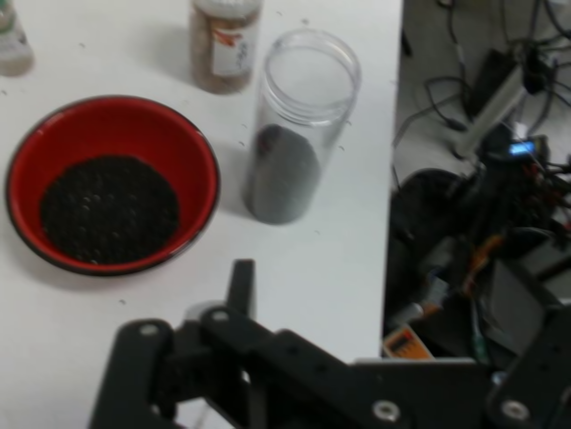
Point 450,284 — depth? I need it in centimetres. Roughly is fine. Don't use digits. Eighty-four centimetres.
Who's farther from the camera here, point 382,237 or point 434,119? Point 434,119.
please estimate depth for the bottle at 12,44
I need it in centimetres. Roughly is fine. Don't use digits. Forty-eight centimetres.
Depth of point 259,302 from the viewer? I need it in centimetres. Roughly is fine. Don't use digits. Forty-five centimetres.
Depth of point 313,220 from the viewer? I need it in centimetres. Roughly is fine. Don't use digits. Forty-nine centimetres.
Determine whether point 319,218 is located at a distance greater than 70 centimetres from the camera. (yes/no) No.
